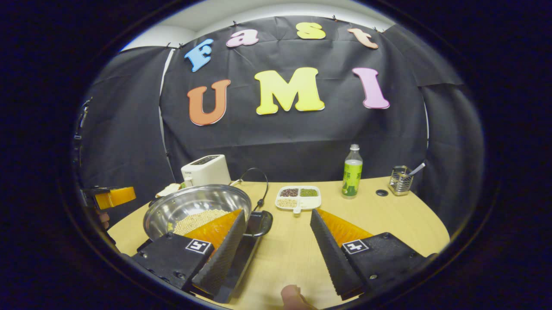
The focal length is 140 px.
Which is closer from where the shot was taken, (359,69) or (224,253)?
(224,253)

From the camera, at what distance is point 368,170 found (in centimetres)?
67.2

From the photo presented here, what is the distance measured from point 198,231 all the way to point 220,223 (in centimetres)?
2.6

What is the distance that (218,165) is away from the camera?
55.4cm

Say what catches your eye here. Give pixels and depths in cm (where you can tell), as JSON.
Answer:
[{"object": "pot", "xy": [189, 204]}, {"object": "black cable", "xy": [260, 203]}, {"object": "cooktop", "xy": [243, 258]}, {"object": "green bottle", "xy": [352, 172], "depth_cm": 41.6}, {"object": "metal utensil holder", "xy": [400, 180]}]

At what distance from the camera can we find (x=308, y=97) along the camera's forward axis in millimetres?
664

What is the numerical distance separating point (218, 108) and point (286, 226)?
74.7 centimetres

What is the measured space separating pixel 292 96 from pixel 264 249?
30.00 inches

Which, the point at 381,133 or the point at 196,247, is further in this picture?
the point at 381,133

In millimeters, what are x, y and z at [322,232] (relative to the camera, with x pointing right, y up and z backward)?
(40, -73, -100)

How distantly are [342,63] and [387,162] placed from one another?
2.377 ft

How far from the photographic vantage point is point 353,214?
1.151 ft

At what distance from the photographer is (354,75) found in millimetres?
562

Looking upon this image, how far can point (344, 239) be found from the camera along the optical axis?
0.08 metres

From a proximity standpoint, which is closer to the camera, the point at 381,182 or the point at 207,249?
the point at 207,249

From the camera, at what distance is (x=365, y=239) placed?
6.8 centimetres

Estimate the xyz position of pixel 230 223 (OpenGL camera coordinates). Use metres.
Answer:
(-0.043, -0.070, -0.112)

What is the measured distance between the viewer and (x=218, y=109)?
704mm
